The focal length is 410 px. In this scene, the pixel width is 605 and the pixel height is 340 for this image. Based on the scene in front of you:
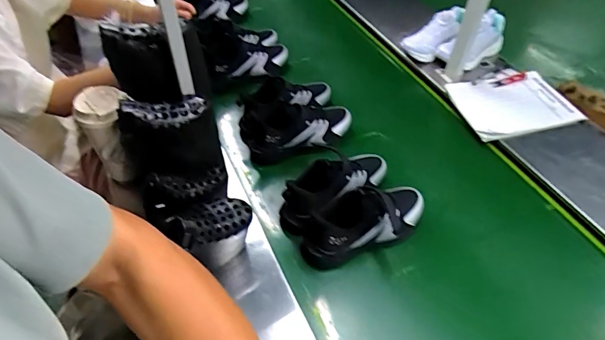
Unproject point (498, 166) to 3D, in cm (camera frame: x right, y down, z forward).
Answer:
(43.2, -0.9, 89.4)

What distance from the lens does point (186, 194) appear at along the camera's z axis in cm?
65.4

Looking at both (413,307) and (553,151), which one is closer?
(413,307)

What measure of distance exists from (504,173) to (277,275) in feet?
1.803

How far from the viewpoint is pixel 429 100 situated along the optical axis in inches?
41.40

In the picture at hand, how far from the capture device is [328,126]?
897 mm

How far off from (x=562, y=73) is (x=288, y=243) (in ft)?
7.852

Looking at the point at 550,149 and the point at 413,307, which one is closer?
the point at 413,307

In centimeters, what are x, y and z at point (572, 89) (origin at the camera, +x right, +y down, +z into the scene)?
(93.5, -27.7, 140.2)

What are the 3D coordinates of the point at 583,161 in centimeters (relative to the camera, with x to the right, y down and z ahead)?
(58.9, -1.9, 84.8)

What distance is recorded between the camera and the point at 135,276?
33.9 cm

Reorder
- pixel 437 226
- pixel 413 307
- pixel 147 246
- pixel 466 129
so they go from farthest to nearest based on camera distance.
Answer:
pixel 466 129 → pixel 437 226 → pixel 413 307 → pixel 147 246

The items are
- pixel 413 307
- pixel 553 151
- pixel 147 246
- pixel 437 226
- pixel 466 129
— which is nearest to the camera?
pixel 147 246

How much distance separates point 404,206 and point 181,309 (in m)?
0.497

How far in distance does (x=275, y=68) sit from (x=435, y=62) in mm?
434

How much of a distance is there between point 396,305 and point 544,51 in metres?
2.277

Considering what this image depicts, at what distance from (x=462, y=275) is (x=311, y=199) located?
29.6cm

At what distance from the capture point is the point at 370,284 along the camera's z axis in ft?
2.342

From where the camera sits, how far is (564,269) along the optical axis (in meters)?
0.706

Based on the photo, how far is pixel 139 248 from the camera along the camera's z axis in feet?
1.113

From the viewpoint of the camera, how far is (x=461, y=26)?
1.015 metres

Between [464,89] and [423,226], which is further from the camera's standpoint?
[464,89]

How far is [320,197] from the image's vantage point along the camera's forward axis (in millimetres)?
716
